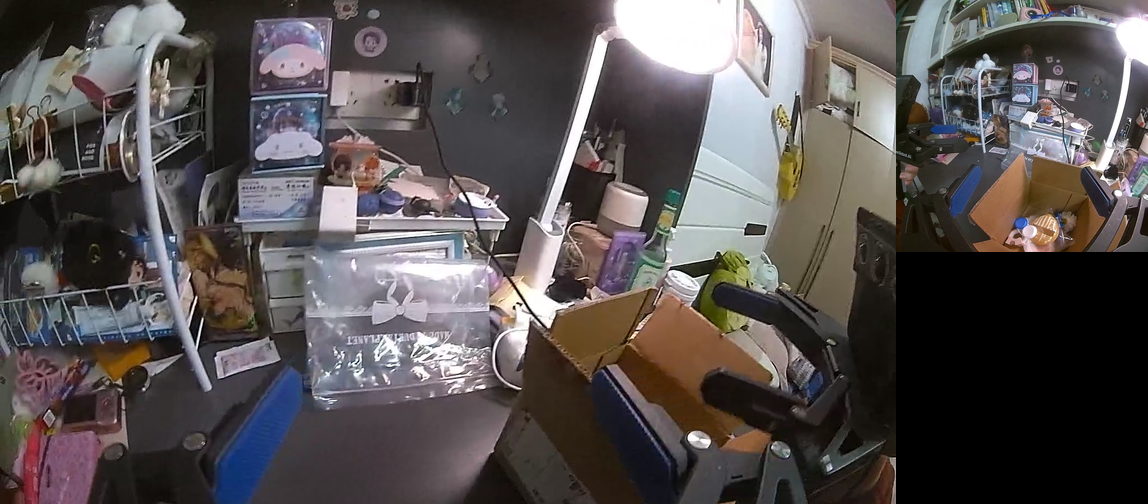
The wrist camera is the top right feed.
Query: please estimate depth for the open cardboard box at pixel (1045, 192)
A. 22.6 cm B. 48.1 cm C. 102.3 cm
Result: A
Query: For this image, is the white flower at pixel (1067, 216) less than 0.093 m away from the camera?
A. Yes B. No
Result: B
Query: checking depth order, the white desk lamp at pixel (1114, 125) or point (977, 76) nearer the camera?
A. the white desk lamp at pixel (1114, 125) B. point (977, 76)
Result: A
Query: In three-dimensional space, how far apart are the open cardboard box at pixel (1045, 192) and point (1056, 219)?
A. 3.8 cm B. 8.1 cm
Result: B
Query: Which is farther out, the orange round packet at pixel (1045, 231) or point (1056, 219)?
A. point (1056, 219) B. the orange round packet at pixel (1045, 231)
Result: A
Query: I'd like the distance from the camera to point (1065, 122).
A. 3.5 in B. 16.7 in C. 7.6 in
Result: B
